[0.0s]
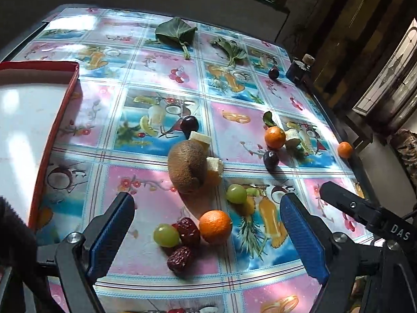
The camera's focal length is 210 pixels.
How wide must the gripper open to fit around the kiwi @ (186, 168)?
About 4.3 centimetres
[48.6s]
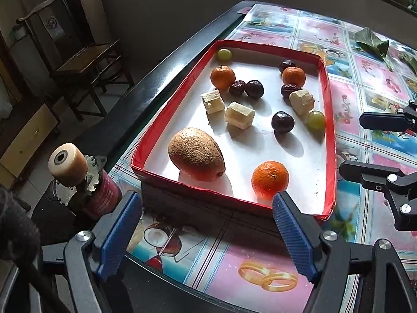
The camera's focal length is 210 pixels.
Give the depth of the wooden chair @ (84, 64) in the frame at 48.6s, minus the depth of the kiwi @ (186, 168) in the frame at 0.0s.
87.8 centimetres
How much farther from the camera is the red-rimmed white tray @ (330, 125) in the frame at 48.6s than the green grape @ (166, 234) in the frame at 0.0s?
3.8 centimetres
